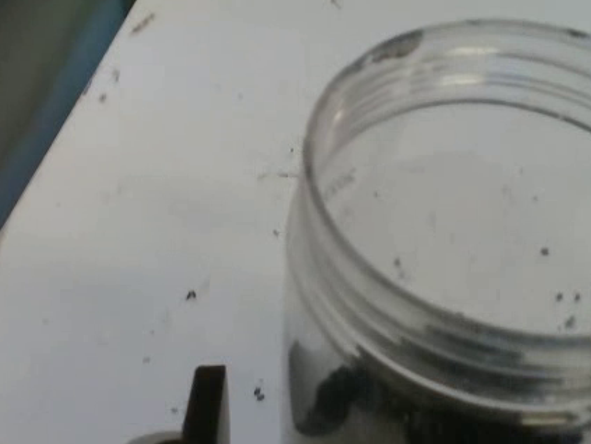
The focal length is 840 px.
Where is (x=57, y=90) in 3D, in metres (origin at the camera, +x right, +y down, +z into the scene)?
(-0.235, -0.131, 0.834)

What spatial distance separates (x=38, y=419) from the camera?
28.8cm

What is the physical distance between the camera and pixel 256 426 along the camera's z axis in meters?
0.29

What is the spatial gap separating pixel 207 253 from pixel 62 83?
56.1cm

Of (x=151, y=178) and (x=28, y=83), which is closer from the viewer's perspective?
(x=151, y=178)

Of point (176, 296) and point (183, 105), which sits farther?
point (183, 105)

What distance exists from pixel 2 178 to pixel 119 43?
396 millimetres

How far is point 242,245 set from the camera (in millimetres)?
337

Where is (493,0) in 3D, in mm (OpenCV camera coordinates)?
(100, -112, 438)

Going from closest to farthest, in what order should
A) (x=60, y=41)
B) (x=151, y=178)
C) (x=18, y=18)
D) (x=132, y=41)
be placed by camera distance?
(x=151, y=178) < (x=132, y=41) < (x=18, y=18) < (x=60, y=41)

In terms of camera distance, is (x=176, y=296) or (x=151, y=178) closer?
(x=176, y=296)

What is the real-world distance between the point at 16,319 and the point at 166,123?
11.5 cm

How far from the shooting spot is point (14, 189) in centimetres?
79.0

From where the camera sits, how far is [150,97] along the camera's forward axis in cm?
38.9

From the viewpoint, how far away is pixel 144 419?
0.948 feet

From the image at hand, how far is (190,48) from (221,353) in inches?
6.74

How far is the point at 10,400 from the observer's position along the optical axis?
29.2 cm

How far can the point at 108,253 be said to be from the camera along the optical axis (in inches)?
13.12

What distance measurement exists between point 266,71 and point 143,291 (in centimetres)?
13.4

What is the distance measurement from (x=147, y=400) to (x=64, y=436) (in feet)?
0.10

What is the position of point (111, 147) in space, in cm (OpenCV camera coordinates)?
(-8.1, -3.3, 36.9)

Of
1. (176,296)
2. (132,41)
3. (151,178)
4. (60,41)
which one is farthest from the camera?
(60,41)

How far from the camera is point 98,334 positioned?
0.31 metres
